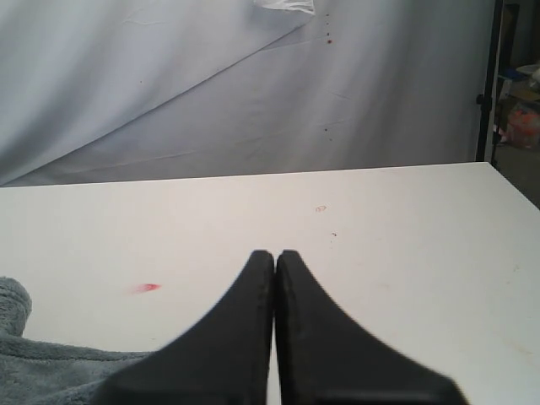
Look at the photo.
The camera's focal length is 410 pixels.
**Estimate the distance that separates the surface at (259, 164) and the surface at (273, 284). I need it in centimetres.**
~116.8cm.

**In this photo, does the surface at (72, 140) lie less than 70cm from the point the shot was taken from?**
No.

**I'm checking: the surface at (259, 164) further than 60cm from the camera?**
Yes.

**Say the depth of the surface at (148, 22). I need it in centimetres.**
~109.5cm.

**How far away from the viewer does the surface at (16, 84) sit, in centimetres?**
~115.4cm.

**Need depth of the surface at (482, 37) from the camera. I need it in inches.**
~44.1in.

